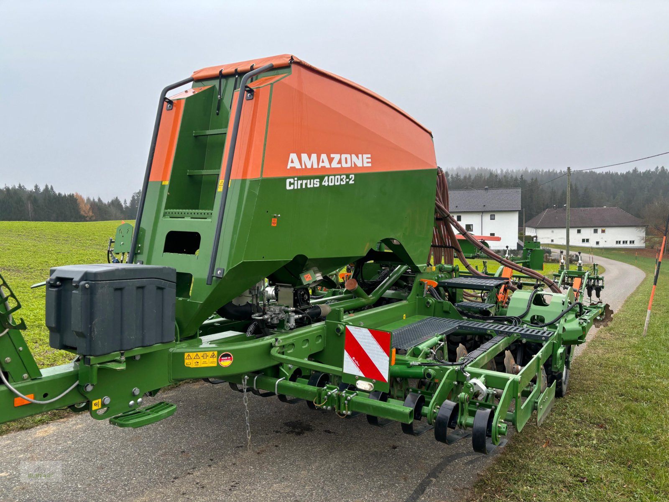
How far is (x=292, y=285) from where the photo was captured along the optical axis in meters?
4.29

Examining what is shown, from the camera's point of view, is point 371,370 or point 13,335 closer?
point 13,335

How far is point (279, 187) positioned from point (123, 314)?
140cm

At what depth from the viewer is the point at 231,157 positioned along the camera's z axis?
349cm

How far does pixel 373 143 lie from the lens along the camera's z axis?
452 cm

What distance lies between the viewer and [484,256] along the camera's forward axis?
8695 millimetres

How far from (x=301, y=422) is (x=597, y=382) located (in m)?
3.77

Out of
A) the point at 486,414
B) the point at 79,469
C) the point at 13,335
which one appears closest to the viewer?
the point at 13,335

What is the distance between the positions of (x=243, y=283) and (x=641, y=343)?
7.32 meters

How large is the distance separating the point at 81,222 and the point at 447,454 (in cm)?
3768

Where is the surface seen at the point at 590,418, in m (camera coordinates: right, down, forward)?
(2.53, 1.66, 4.93)

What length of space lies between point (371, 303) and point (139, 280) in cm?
284

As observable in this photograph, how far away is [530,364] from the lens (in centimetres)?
381

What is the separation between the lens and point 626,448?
4.21m

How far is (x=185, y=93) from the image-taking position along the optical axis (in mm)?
4047

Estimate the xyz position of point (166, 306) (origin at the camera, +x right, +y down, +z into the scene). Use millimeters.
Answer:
(-1026, 340, 3039)

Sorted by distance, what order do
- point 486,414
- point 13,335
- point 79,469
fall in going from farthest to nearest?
point 79,469
point 486,414
point 13,335

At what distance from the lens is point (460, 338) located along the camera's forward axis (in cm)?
535

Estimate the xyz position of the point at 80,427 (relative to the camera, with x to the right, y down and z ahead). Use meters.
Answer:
(-2.36, 1.64, 4.63)

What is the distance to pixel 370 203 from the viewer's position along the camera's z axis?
4.54 metres

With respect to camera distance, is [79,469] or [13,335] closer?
[13,335]

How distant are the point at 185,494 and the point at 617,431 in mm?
3819

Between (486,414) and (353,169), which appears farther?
(353,169)
